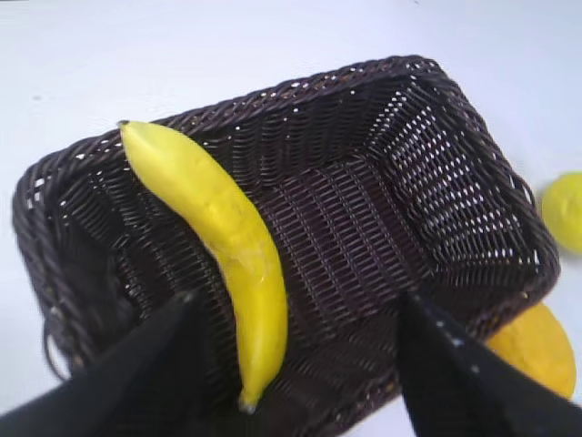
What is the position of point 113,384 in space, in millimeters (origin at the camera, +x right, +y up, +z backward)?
(-30, -30, -75)

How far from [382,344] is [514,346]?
0.105 m

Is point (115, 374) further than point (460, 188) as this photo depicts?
No

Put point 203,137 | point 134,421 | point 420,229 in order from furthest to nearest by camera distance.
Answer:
point 420,229
point 203,137
point 134,421

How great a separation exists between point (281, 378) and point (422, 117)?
0.199m

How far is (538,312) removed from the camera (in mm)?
319

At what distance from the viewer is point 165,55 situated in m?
0.363

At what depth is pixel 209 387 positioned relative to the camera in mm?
294

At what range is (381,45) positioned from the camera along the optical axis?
0.423m

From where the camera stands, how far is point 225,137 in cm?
27.1

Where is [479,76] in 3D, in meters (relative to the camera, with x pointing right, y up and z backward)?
(0.184, 0.125, -0.442)

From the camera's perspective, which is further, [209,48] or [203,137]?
[209,48]

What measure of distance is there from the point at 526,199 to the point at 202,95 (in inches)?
9.78

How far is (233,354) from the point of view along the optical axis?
0.995 ft

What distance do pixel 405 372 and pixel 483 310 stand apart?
168 mm

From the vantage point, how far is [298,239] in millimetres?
334

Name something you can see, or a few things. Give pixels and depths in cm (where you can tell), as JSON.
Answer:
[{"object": "black basket", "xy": [473, 195], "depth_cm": 30.1}, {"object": "banana", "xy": [223, 241]}]

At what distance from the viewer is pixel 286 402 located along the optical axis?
0.825 ft
